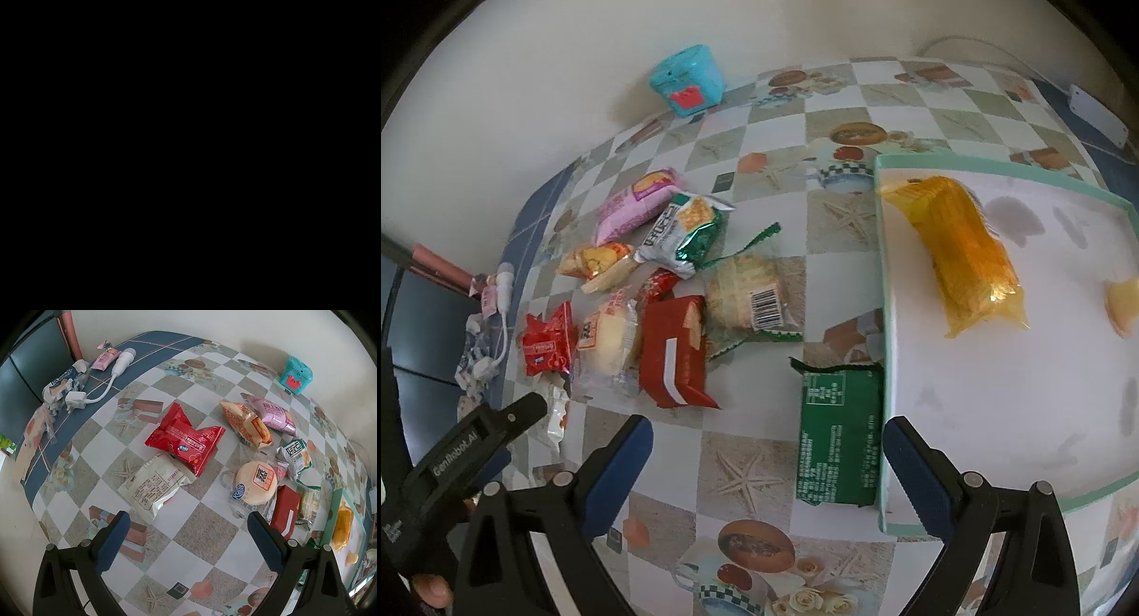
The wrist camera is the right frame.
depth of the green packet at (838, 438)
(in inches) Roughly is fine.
5
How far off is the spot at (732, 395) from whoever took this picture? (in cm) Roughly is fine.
19
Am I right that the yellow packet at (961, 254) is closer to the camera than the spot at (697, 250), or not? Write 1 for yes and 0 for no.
1
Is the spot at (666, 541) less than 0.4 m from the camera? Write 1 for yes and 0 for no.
1
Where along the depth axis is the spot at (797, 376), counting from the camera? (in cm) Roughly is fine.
18
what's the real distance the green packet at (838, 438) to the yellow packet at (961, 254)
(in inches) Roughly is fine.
4
